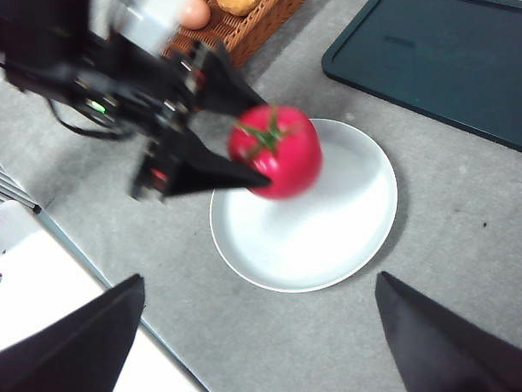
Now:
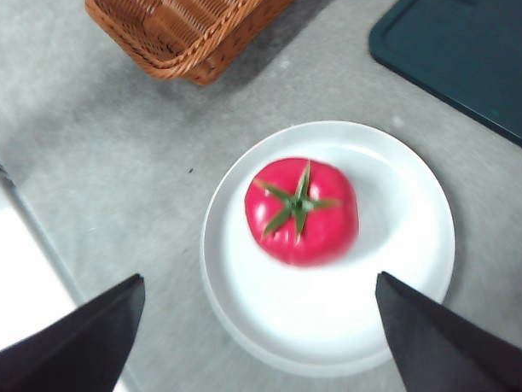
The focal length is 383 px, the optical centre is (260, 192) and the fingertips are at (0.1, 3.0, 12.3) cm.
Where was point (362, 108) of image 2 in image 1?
[321, 110]
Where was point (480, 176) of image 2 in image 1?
[412, 144]
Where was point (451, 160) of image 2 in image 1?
[391, 136]
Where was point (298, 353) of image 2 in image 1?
[296, 284]
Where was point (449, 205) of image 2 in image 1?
[390, 163]
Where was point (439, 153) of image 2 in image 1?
[381, 133]
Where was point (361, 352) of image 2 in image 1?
[341, 272]
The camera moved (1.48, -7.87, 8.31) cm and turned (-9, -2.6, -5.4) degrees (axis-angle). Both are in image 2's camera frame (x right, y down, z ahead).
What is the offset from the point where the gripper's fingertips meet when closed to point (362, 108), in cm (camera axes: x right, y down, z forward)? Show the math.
In image 1: (321, 110)
Lens distortion: small
Corrected for the turn = (321, 110) rotated by (9, 2.6, 5.4) degrees = (353, 51)
Disparity in y = 51 - 108 = -57 px
Pixels from centre = 51 - 192 = -141 px
Depth = (focal length · move down - pixels from centre · move ahead) / disparity = (383 · (-7.87) - (-141) · 8.31) / (-57) = (-3014.21 - (-1171.71)) / (-57) = -1842.5 / (-57) = 32.3 cm
Right of the camera = (x - centre x) · depth / focal length = (362 - 260) · 32.3 / 383 = 8.6 cm
Down from the camera = (y - centre y) · depth / focal length = (108 - 192) · 32.3 / 383 = -7.1 cm
From the fingertips = (right, down, depth) - fingertips = (8.6, -7.1, 32.3) - (0.1, 3.0, 12.3) = (8.5, -10.1, 20.0) cm
If I closed now, would that point be between the fingertips? no
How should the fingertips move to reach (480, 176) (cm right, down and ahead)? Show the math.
In image 1: (412, 144)
Lens distortion: small
Corrected for the turn = (412, 144) rotated by (9, 2.6, 5.4) degrees = (444, 96)
Disparity in y = 96 - 176 = -80 px
Pixels from centre = 96 - 192 = -96 px
Depth = (focal length · move down - pixels from centre · move ahead) / disparity = (383 · (-7.87) - (-96) · 8.31) / (-80) = (-3014.21 - (-797.76)) / (-80) = -2216.45 / (-80) = 27.7 cm
Right of the camera ≈ 15.8 cm
Down from the camera ≈ -1.2 cm
From the fingertips = (right, down, depth) - fingertips = (15.8, -1.2, 27.7) - (0.1, 3.0, 12.3) = (15.7, -4.2, 15.4) cm
If I closed now, would that point be between the fingertips? no
